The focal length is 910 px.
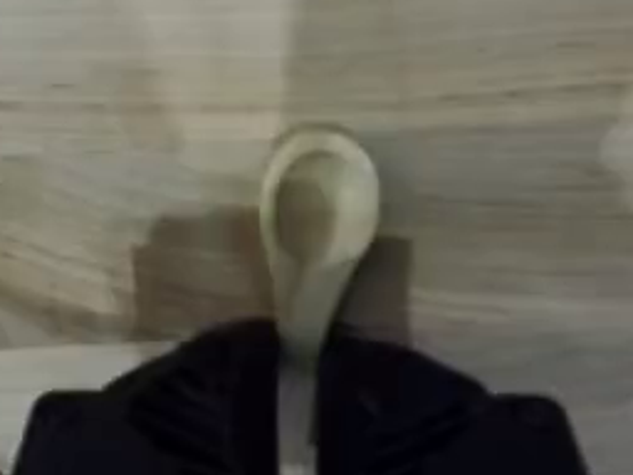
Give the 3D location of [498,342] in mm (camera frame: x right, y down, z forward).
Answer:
(42, 24, 209)

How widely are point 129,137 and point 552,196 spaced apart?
9.1cm

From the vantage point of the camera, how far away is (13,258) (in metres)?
0.196

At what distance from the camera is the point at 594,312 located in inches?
8.15

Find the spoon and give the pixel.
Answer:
(305, 246)

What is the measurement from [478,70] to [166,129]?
65 mm

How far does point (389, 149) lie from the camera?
0.626ft

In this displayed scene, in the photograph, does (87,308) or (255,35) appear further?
(87,308)

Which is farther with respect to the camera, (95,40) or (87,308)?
(87,308)

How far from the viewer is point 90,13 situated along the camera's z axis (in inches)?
7.01

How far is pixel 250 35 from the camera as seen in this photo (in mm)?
181

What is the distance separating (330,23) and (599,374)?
0.103 m

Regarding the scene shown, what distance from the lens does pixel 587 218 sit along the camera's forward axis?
0.198m

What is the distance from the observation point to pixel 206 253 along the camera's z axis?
0.649ft

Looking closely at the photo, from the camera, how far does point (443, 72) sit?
18.5 centimetres

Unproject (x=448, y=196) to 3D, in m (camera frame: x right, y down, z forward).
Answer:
(0.028, -0.009, 0.195)

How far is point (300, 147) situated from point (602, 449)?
4.25 inches
